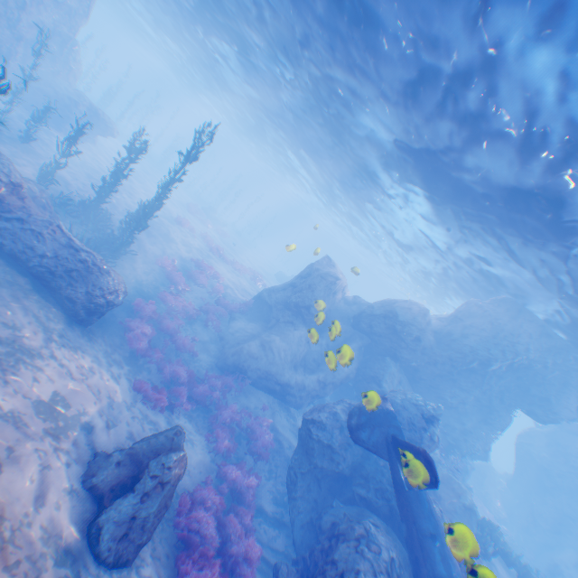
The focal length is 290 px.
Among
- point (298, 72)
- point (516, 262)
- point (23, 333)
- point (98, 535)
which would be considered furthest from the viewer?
point (298, 72)

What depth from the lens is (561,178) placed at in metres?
8.38

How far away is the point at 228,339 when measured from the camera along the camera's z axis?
56.9ft

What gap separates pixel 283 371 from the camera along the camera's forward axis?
1588 cm

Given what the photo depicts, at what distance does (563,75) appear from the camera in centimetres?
625

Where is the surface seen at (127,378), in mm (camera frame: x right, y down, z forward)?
(-6175, 3442, 11070)

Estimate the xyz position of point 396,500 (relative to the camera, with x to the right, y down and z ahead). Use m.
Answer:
(3.49, 6.85, 9.34)

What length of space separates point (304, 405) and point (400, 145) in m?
14.7

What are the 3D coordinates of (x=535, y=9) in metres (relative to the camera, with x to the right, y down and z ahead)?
(4.85, -5.51, 5.70)

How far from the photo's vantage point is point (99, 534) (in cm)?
550

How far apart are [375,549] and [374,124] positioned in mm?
16069

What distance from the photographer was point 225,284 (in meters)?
22.6

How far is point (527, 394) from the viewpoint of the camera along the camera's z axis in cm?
1872

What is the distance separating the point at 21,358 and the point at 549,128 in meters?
14.3

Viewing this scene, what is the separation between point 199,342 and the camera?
16328 mm

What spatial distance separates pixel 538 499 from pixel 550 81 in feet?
107

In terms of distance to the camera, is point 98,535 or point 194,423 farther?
point 194,423

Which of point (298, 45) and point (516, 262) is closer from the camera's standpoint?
point (298, 45)

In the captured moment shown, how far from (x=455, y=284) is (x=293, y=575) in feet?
77.2

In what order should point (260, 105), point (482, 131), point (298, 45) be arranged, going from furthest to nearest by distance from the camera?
1. point (260, 105)
2. point (298, 45)
3. point (482, 131)

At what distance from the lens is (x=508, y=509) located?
2630 cm

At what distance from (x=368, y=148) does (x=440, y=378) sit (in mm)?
14611

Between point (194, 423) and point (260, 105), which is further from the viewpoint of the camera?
point (260, 105)
